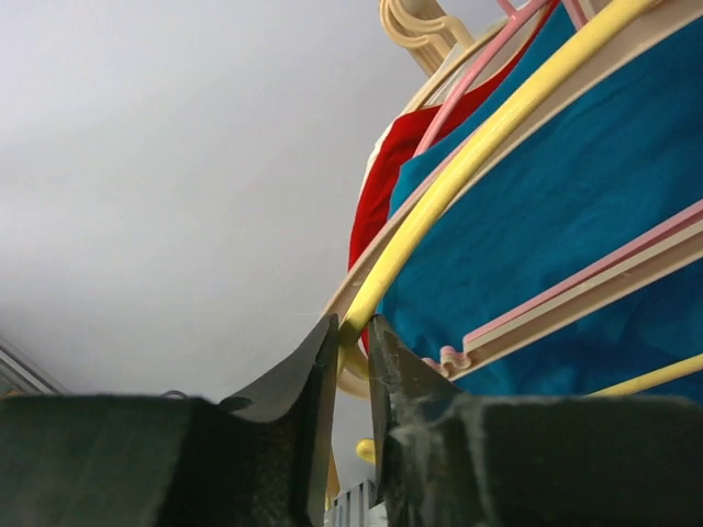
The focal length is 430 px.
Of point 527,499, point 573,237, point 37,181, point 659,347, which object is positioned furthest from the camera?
point 37,181

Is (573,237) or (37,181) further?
(37,181)

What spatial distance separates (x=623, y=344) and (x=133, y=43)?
2.150 ft

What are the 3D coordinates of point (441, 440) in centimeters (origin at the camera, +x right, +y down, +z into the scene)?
(0.8, 1.7, 4.2)

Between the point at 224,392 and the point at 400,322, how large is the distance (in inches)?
20.41

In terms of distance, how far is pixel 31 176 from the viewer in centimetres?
62.1

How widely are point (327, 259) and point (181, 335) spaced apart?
28.0 centimetres

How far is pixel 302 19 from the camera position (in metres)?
0.542

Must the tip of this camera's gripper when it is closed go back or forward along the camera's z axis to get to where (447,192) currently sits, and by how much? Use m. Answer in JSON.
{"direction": "back", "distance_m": 0.030}

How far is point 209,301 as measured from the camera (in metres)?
0.679

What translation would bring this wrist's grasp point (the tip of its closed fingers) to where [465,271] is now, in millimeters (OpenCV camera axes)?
(77, -16, 148)

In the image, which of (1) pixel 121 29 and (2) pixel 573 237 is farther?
(1) pixel 121 29

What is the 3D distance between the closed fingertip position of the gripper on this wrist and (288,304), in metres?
0.536

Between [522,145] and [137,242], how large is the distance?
0.581 meters

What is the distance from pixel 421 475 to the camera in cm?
5.4

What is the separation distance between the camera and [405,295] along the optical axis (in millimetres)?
314

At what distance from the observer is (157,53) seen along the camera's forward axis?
1.847 feet

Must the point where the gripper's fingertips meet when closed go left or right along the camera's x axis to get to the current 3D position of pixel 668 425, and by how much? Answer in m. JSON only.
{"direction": "right", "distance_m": 0.025}

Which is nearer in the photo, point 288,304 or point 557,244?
point 557,244

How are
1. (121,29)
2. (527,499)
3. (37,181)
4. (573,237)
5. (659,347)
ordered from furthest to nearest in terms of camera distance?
(37,181) > (121,29) > (659,347) > (573,237) > (527,499)

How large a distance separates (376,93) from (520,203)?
0.352 metres

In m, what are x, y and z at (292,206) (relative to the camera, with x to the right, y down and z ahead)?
(-0.091, -0.089, 0.622)

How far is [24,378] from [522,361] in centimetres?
76.7

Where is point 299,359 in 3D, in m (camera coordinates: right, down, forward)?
(-0.013, 0.021, 0.100)

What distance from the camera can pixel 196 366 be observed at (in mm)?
723

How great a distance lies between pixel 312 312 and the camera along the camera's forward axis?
0.675 metres

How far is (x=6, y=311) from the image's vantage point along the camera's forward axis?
0.692 metres
